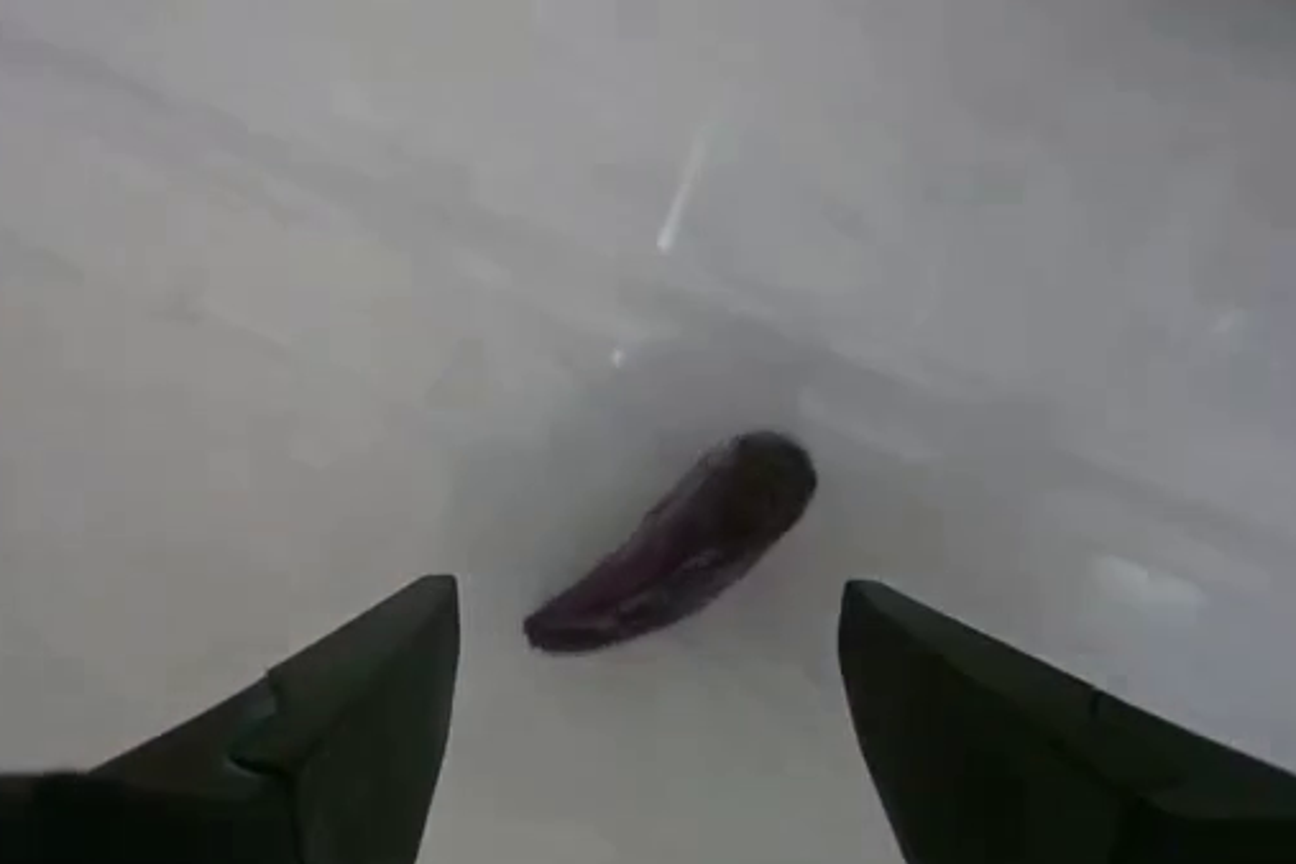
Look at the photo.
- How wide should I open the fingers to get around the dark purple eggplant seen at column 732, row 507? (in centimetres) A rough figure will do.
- Approx. 2 cm.
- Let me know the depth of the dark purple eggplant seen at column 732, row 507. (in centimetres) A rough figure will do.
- Approx. 14 cm.
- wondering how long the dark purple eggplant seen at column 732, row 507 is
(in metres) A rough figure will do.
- Approx. 0.05 m.
